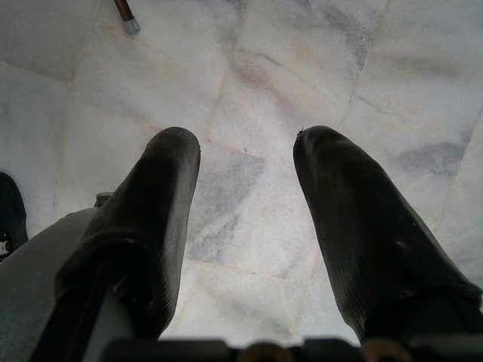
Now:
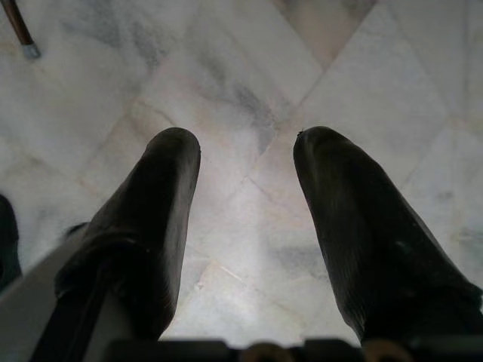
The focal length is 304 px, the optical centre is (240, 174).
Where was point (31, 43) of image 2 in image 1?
[132, 18]
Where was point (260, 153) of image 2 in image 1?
[360, 69]
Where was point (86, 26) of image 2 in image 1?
out of view
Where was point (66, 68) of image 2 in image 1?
[165, 35]
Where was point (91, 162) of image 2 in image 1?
[212, 119]
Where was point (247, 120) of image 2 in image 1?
[340, 39]
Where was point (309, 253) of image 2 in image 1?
[426, 152]
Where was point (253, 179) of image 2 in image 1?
[359, 96]
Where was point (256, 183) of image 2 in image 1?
[364, 99]
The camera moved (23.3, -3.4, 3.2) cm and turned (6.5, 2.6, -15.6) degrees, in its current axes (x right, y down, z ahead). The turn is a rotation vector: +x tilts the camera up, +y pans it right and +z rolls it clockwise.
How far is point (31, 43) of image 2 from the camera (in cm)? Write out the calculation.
Same point in image 1: (132, 18)
Lens distortion: small
With the camera's turn undone = (132, 18) rotated by (-6.5, -2.6, 15.6) degrees = (163, 34)
Disparity in x = 163 - 31 = 132 px
Pixels from centre = 163 - 240 = -77 px
Depth = (focal length * move right - pixels from centre * move ahead) / disparity = (304 * 23.3 - (-77) * 3.2) / 132 = (7083.2 - (-246.4)) / 132 = 7329.6 / 132 = 55.5 cm
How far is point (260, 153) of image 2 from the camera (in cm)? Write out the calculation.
Same point in image 1: (360, 69)
Lens distortion: small
With the camera's turn undone = (360, 69) rotated by (-6.5, -2.6, 15.6) degrees = (360, 140)
Disparity in x = 360 - 260 = 100 px
Pixels from centre = 360 - 240 = 120 px
Depth = (focal length * move right - pixels from centre * move ahead) / disparity = (304 * 23.3 - 120 * 3.2) / 100 = (7083.2 - 384) / 100 = 6699.2 / 100 = 67.0 cm
